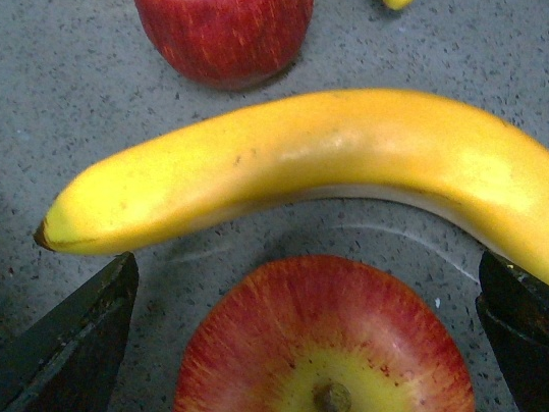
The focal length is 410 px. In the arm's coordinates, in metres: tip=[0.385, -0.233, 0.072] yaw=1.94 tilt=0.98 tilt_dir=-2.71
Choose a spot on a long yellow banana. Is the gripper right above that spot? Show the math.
Long yellow banana: pixel (325, 162)
Spot straight below the gripper: (300, 258)
Gap right in the image ≈ 0.009 m
Gap up in the image ≈ 0.034 m
Image right, in the arm's axes = (cos(yaw), sin(yaw)) = (cos(1.94), sin(1.94)) = (-0.361, 0.933)
Image up, in the arm's axes = (-sin(yaw), cos(yaw)) = (-0.933, -0.361)
Move = gap right × image right + gap up × image up = 0.009 × (-0.361, 0.933) + 0.034 × (-0.933, -0.361) = (-0.035, -0.004) m
New position = tip + move = (0.385, -0.233) + (-0.035, -0.004) = (0.350, -0.237) m
Distance to move = √((-0.035)² + (-0.004)²) = 0.035 m
Lined up (within 0.02 m)? 0.035 ≥ 0.02, so no
